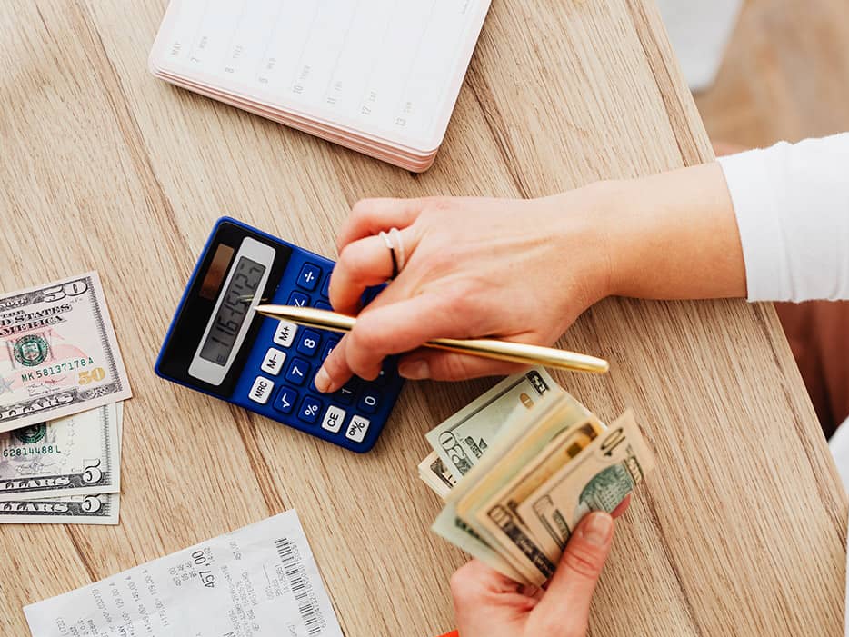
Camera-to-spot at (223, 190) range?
Somewhere near 51.0 cm.
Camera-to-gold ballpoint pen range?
Somewhere near 48.4 cm.
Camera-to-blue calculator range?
Somewhere near 50.8 cm.
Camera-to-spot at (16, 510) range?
Somewhere near 50.3 cm.
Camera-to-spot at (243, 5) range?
Somewhere near 50.4 cm.
